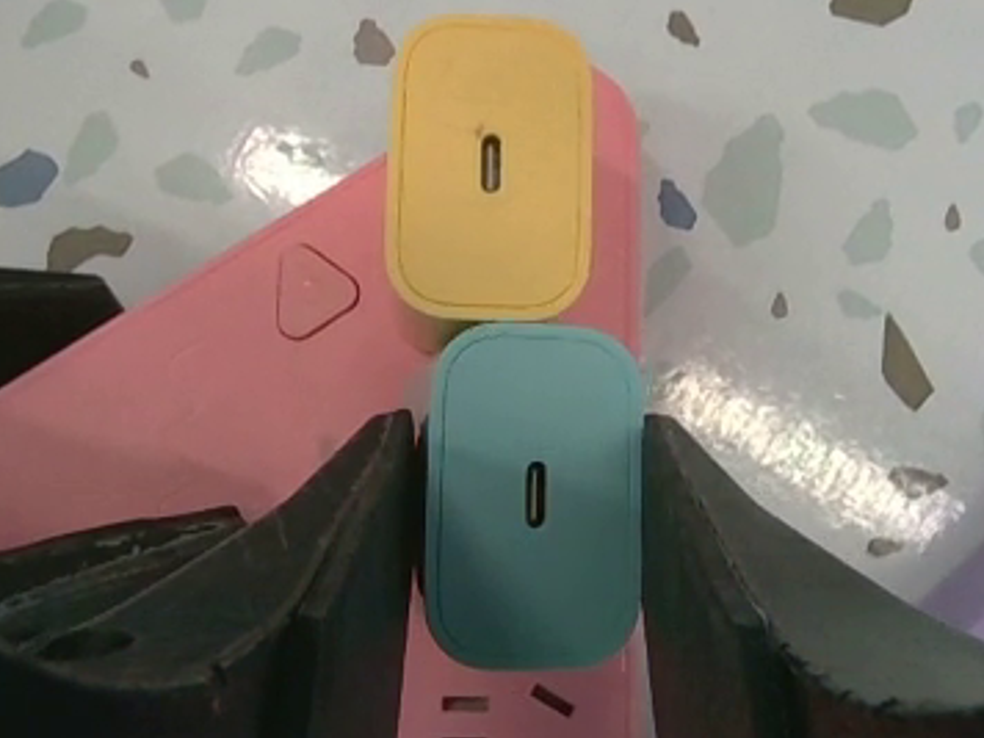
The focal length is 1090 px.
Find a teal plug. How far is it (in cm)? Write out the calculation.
Position in the image: (534, 413)
Edges: (531, 670), (536, 324)
Span in pixels = √((536 - 531)² + (670 - 324)²) = 346 px
True span ≈ 4.3 cm
Depth = focal length × true span / span in pixels = 1090 × 4.3 / 346 = 13.5 cm
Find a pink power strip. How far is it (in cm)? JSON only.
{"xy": [211, 399], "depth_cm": 17.7}
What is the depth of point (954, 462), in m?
0.21
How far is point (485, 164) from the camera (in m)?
0.15
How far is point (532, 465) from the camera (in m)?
0.14
